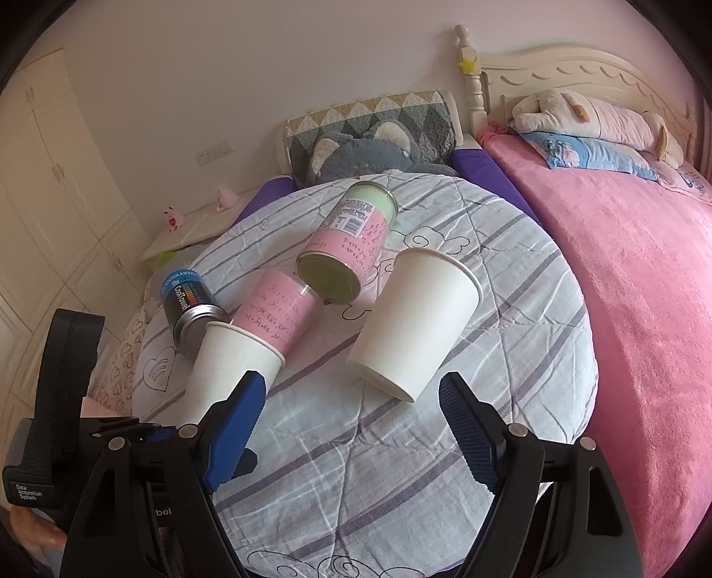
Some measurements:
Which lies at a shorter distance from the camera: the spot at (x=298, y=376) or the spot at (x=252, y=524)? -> spot at (x=252, y=524)
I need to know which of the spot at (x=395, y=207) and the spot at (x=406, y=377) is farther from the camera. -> spot at (x=395, y=207)
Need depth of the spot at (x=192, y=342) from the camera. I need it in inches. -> 9
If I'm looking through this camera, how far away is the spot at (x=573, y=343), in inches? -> 7
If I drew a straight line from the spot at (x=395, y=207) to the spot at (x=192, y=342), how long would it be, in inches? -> 11
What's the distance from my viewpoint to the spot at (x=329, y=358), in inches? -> 9
